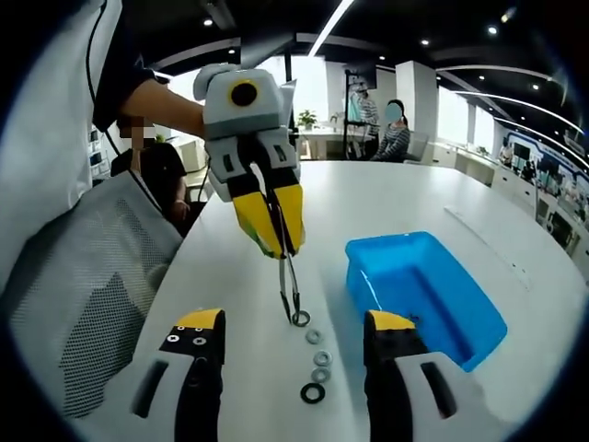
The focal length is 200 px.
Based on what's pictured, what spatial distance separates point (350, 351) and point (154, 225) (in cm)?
32.2

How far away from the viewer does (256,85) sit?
136mm

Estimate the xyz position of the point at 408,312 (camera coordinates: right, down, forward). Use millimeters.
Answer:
(121, 94, 170)

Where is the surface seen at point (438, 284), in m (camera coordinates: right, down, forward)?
(0.172, 0.071, 0.181)

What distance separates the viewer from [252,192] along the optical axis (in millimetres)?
134

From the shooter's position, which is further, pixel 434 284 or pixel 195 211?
pixel 195 211

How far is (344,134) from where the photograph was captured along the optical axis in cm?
179.0

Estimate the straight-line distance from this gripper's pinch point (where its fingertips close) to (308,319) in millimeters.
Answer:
61

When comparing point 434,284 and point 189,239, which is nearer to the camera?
point 434,284

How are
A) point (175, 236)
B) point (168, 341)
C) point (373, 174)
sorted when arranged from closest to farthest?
point (168, 341), point (175, 236), point (373, 174)

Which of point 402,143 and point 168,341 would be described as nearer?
point 168,341

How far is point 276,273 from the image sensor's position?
0.24 m

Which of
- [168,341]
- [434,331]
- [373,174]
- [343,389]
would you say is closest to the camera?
[168,341]

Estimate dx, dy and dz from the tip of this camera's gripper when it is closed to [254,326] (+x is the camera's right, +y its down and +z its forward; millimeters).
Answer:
(-45, 38, 46)

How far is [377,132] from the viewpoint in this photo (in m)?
2.07

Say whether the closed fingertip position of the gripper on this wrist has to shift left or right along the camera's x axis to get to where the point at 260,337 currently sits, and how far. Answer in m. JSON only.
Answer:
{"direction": "left", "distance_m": 0.037}

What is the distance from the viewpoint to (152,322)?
0.16 meters

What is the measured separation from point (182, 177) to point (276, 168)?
114.3 centimetres

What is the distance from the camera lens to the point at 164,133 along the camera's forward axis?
10.639 feet

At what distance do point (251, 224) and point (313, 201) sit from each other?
31.0cm

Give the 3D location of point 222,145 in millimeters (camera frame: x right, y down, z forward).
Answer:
(-69, -75, 161)

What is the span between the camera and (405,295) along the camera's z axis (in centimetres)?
19.0

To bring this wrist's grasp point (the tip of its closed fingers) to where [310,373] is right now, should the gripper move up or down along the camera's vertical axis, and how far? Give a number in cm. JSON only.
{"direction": "down", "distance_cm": 6.2}

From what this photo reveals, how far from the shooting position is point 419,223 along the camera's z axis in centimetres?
32.8

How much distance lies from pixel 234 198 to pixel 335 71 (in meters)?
4.60

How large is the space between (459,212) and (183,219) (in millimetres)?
1061

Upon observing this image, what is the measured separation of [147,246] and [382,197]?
490 mm
